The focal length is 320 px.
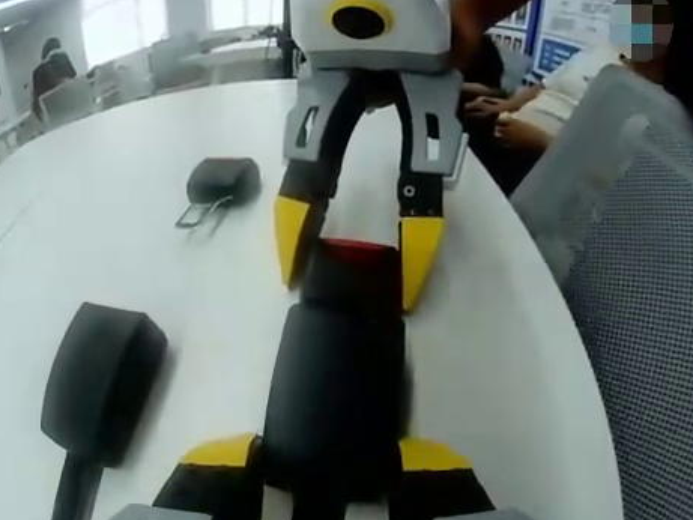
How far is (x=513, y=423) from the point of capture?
0.419 feet

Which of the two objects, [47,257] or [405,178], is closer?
[405,178]

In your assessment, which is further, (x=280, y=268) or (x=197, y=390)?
(x=280, y=268)

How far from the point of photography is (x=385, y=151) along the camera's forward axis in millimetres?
335

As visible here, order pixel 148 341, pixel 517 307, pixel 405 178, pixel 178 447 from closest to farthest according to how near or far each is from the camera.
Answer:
pixel 178 447 → pixel 148 341 → pixel 405 178 → pixel 517 307

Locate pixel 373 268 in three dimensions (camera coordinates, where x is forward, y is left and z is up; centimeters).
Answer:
(15.8, -1.3, -0.4)

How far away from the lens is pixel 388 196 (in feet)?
0.86

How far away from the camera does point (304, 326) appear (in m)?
0.13

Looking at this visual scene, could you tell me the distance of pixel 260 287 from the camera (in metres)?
0.18

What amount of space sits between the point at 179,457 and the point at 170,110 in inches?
23.62

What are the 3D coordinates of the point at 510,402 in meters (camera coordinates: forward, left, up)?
(0.136, -0.086, -0.070)

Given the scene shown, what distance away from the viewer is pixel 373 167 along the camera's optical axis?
0.991 ft

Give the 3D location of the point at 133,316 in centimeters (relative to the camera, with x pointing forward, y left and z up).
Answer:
(12.6, 10.2, -2.5)

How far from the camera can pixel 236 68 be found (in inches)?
79.18

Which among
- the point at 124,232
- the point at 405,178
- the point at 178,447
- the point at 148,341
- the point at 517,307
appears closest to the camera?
the point at 178,447

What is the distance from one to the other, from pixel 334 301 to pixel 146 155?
341mm

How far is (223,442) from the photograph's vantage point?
0.09m

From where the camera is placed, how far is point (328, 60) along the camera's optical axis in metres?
0.15

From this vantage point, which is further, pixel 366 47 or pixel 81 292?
pixel 81 292

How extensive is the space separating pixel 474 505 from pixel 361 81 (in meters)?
0.20

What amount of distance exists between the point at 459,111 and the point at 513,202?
172 mm

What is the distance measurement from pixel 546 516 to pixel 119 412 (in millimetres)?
206
